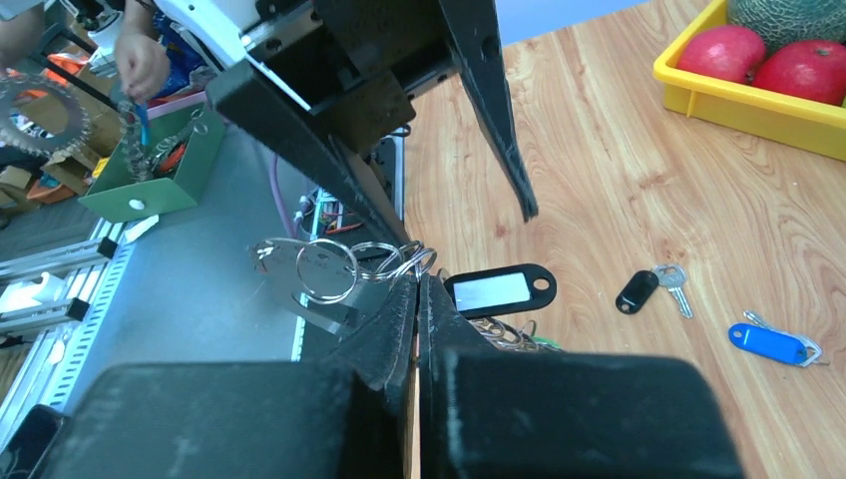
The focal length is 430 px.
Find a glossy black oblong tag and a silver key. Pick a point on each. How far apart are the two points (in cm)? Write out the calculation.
Glossy black oblong tag: at (509, 289), depth ~ 17.2 cm
Silver key: at (670, 273), depth ~ 39.3 cm
Offset in the image plane ~ 19.7 cm
Depth offset = 39.3 - 17.2 = 22.1 cm
Straight-line distance = sqrt(offset in the image plane**2 + depth offset**2) = sqrt(19.7**2 + 22.1**2) = 29.6 cm
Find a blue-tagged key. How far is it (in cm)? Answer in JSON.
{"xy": [788, 348], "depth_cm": 32.8}
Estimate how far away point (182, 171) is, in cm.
67.2
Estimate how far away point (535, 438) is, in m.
0.03
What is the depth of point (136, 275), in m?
0.65
